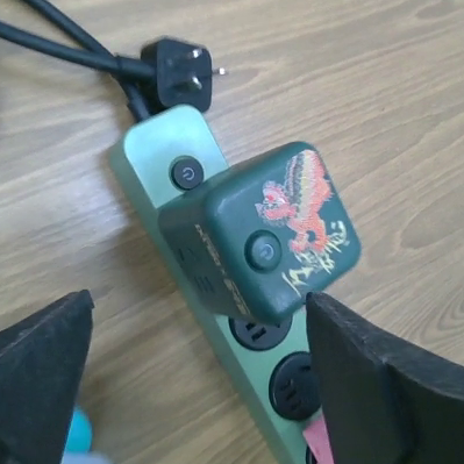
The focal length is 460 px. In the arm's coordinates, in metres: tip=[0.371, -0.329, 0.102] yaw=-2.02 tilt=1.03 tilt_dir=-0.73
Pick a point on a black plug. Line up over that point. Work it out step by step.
Black plug: pixel (183, 64)
Spot straight below the gripper: (130, 296)
Offset right in the image ≈ 0.017 m
Offset up in the image ≈ 0.114 m
Image right, in the arm's axes = (cos(yaw), sin(yaw)) = (cos(-2.02), sin(-2.02)) = (-0.434, -0.901)
Image up, in the arm's axes = (-sin(yaw), cos(yaw)) = (0.901, -0.434)
Move = offset right * image right + offset up * image up = 0.017 * (-0.434, -0.901) + 0.114 * (0.901, -0.434) = (0.095, -0.065) m
New position = tip + move = (0.371, -0.329) + (0.095, -0.065) = (0.466, -0.394) m
Length of the move = sqrt(0.095^2 + (-0.065)^2) = 0.115 m
Lined up to begin with (within 0.02 m)? 0.115 >= 0.02, so no
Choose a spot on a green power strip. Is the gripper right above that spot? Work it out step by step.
Green power strip: pixel (141, 159)
Spot straight below the gripper: (130, 296)
Offset right in the image ≈ -0.003 m
Offset up in the image ≈ 0.064 m
Image right, in the arm's axes = (cos(yaw), sin(yaw)) = (cos(-2.02), sin(-2.02)) = (-0.434, -0.901)
Image up, in the arm's axes = (-sin(yaw), cos(yaw)) = (0.901, -0.434)
Move = offset right * image right + offset up * image up = -0.003 * (-0.434, -0.901) + 0.064 * (0.901, -0.434) = (0.059, -0.025) m
New position = tip + move = (0.371, -0.329) + (0.059, -0.025) = (0.430, -0.354) m
Length of the move = sqrt(0.059^2 + (-0.025)^2) = 0.064 m
Lined up (within 0.02 m)? 0.064 >= 0.02, so no
